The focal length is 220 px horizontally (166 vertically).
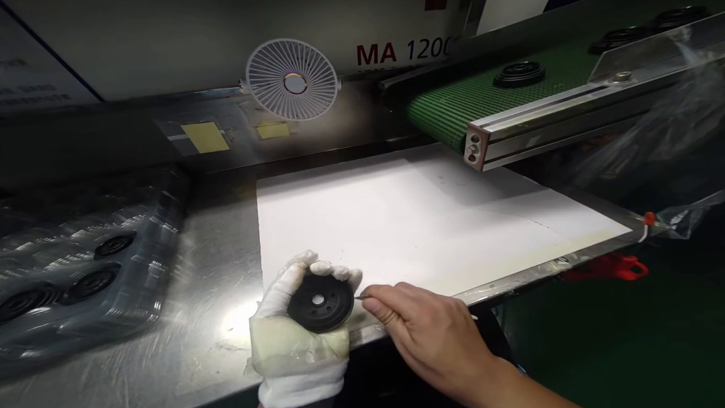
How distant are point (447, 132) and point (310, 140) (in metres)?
0.397

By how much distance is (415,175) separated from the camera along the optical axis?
0.500 metres

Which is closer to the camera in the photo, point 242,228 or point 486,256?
point 486,256

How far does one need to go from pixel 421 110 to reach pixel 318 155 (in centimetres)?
37.1

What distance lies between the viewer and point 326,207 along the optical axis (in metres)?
0.429

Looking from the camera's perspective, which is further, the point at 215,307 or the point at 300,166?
the point at 300,166

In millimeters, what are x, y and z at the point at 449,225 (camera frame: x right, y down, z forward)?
(149, 48, 376)

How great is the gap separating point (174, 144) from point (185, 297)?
0.434m

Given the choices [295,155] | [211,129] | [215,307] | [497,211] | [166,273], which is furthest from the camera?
[295,155]

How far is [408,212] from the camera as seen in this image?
0.405m

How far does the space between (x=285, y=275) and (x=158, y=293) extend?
247mm

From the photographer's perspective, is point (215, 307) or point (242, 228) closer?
point (215, 307)

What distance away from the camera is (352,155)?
654mm

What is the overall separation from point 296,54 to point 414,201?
0.374m

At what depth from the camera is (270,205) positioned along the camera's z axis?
0.445 metres

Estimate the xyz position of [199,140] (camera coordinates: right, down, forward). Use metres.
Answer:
(-0.378, -0.195, 0.485)

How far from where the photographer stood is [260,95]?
1.138 feet

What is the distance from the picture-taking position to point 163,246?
0.347 m

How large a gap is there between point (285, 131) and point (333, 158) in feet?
0.560

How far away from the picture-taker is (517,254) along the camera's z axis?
0.324m

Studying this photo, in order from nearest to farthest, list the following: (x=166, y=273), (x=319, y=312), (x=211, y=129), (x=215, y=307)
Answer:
(x=319, y=312) → (x=215, y=307) → (x=166, y=273) → (x=211, y=129)

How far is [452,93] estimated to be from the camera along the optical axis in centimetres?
35.1

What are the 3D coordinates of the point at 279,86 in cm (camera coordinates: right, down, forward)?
(-13.5, -25.2, 34.4)
